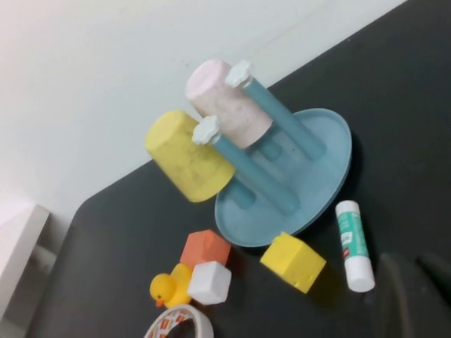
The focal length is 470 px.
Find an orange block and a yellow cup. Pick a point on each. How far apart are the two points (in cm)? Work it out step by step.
Orange block: pixel (204, 247), depth ≈ 42.6 cm
Yellow cup: pixel (197, 169), depth ≈ 40.7 cm
Difference across the image ≈ 7.1 cm
Depth difference = 42.6 - 40.7 = 1.9 cm
Distance = sqrt(difference across the image^2 + depth difference^2) = sqrt(7.1^2 + 1.9^2) = 7.3 cm
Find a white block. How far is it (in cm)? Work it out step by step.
Position in the image: (211, 278)
Edges: (204, 304), (216, 262)
Size in pixels = sqrt((216 - 204)^2 + (304 - 262)^2) = 44 px
Actual size ≈ 3.9 cm
Depth = focal length * actual size / size in pixels = 470 * 3.9 / 44 = 41.7 cm
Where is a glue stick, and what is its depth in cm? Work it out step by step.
Position in the image: (358, 267)
Edges: (342, 248), (365, 244)
Size in pixels = sqrt((365 - 342)^2 + (248 - 244)^2) = 23 px
Actual size ≈ 1.6 cm
Depth = focal length * actual size / size in pixels = 470 * 1.6 / 23 = 32.7 cm
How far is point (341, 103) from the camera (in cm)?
45.9
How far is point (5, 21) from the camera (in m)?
0.53
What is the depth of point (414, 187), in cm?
34.6
